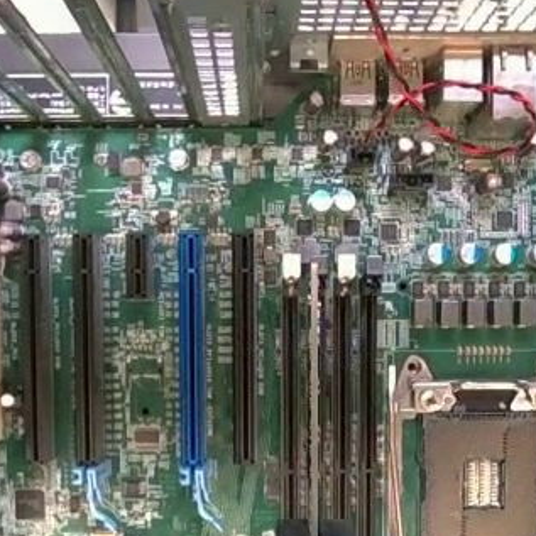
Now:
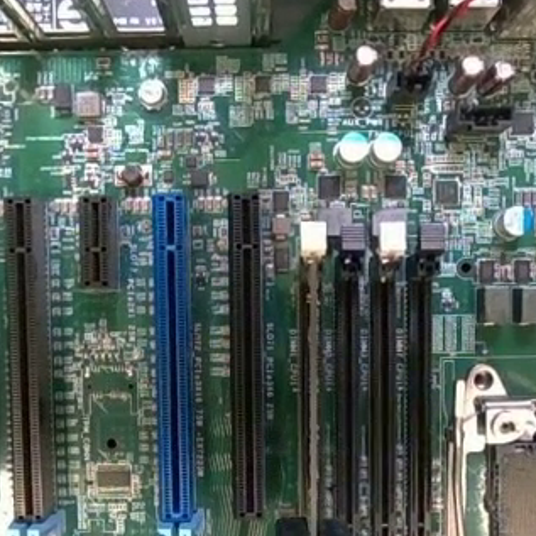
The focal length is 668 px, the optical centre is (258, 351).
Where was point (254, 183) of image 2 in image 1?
[250, 224]
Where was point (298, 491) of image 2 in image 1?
[281, 446]
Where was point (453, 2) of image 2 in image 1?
[391, 101]
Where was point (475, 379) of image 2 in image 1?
[409, 366]
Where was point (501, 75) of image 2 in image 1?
[425, 151]
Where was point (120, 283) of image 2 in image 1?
[154, 294]
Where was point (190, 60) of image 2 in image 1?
[205, 135]
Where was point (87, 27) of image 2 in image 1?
[131, 111]
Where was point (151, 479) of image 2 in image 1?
[174, 437]
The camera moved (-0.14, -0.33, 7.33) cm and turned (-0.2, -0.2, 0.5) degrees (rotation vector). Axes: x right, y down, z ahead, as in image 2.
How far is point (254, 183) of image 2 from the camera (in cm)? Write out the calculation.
Same point in image 1: (250, 224)
Lens distortion: small
Without the rotation = (250, 224) rotated by (0.2, 0.2, -0.5) degrees = (251, 222)
Shift in y = 222 - 183 = 39 px
Pixels from centre = 222 - 351 = -129 px
Depth = (focal length × move down - pixels from centre × move ahead) / shift = (668 × (-0.33) - (-129) × 7.33) / 39 = (-220.44 - (-945.57)) / 39 = 725.13 / 39 = 18.6 cm
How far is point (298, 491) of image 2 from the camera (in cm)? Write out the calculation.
Same point in image 1: (281, 446)
Lens distortion: small
Without the rotation = (281, 446) rotated by (0.2, 0.2, -0.5) degrees = (284, 443)
Shift in y = 443 - 491 = -48 px
Pixels from centre = 443 - 351 = 92 px
Depth = (focal length × move down - pixels from centre × move ahead) / shift = (668 × (-0.33) - 92 × 7.33) / (-48) = (-220.44 - 674.36) / (-48) = -894.8 / (-48) = 18.6 cm
